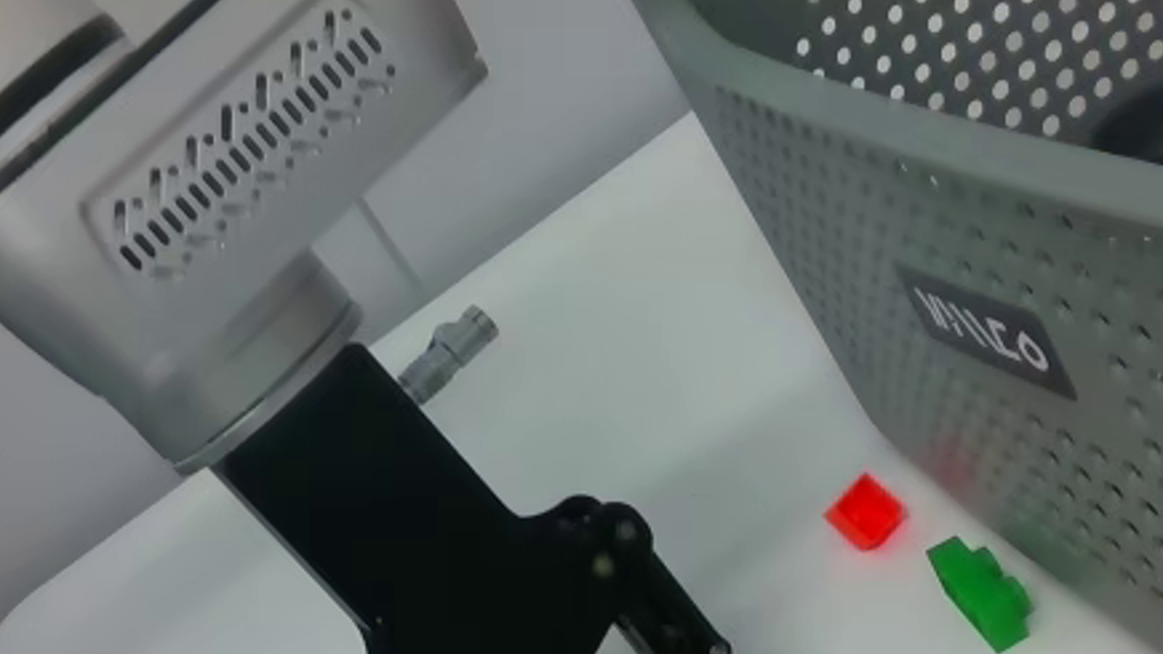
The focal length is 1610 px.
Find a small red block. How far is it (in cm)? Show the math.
Location: (868, 511)
Endpoints: (845, 536), (890, 491)
Span in the image = sqrt((890 - 845)^2 + (536 - 491)^2) = 64 px
Actual span: about 1.8 cm
Distance = focal length * actual span / span in the image = 1610 * 1.8 / 64 = 45.3 cm
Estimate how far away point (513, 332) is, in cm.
70.3
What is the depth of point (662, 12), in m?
0.380
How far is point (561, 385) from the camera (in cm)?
64.3
